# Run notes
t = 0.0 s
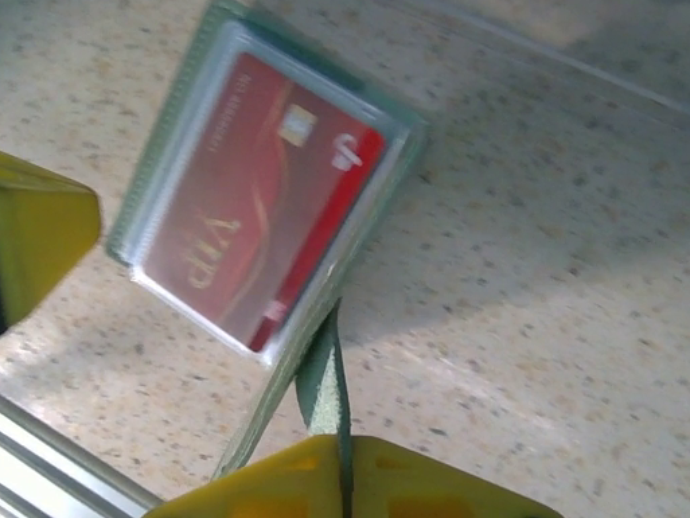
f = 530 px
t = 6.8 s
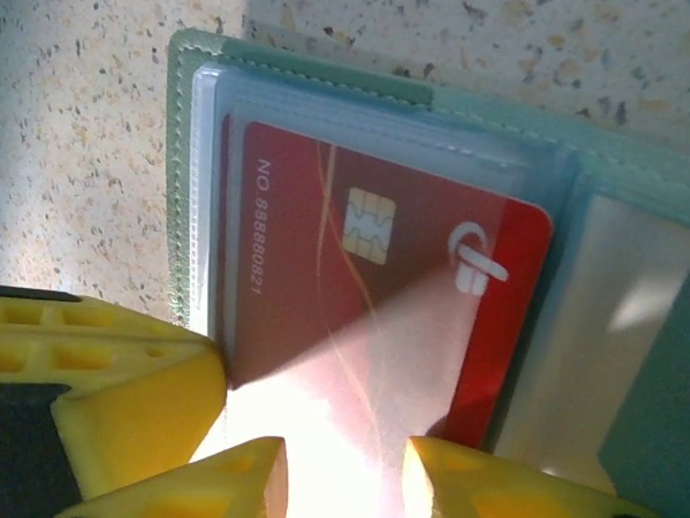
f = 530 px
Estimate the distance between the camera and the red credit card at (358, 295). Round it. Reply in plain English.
About 4 in.
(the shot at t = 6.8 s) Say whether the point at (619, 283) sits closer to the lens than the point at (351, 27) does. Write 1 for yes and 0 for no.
1
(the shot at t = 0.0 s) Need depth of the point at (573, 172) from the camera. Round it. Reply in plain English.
Approximately 6 in.
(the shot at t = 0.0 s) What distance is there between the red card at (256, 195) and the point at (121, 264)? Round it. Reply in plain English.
It's about 3 in.
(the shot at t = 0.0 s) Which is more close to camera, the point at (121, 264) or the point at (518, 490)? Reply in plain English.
The point at (518, 490) is closest.
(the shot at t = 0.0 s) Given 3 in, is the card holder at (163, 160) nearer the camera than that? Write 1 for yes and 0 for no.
0
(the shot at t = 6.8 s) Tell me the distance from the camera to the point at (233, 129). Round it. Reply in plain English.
Roughly 4 in.
